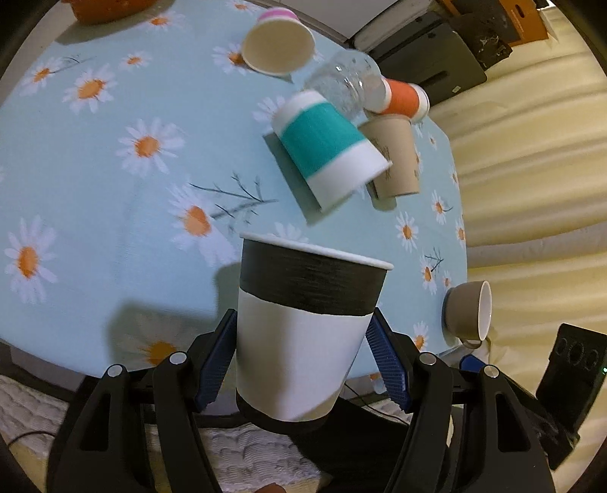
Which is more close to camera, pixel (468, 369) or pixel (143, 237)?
Pixel (143, 237).
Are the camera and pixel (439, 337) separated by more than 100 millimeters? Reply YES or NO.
YES.
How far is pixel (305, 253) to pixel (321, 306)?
19 millimeters.
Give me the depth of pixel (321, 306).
79 millimeters.
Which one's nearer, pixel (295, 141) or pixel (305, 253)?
Pixel (305, 253).
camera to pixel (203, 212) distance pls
158 millimeters.
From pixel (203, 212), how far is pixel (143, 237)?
48 millimeters.
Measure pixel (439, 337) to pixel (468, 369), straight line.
175 millimeters.
